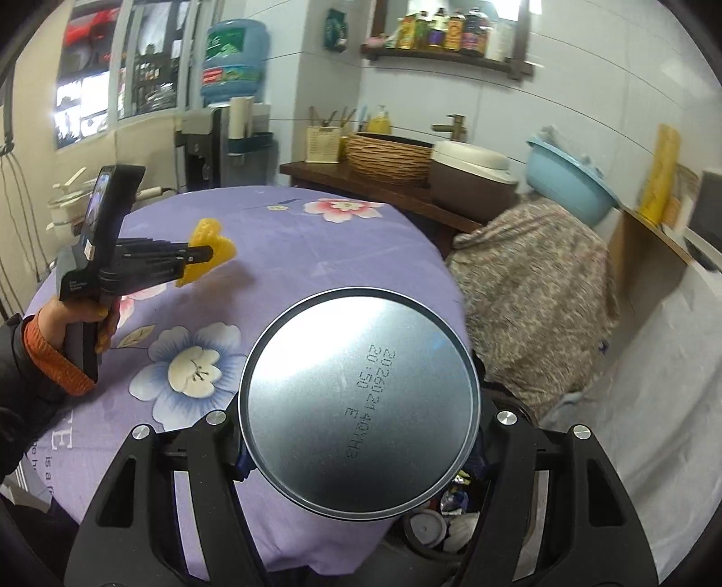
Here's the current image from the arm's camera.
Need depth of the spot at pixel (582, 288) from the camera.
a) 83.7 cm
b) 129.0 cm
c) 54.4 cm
c) 54.4 cm
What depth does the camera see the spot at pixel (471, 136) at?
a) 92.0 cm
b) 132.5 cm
a) 92.0 cm
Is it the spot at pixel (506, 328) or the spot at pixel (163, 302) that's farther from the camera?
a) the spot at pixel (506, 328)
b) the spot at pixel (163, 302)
a) the spot at pixel (506, 328)
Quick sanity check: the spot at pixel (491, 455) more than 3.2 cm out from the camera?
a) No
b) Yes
b) Yes
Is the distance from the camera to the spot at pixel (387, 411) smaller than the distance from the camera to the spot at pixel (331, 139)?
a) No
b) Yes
b) Yes
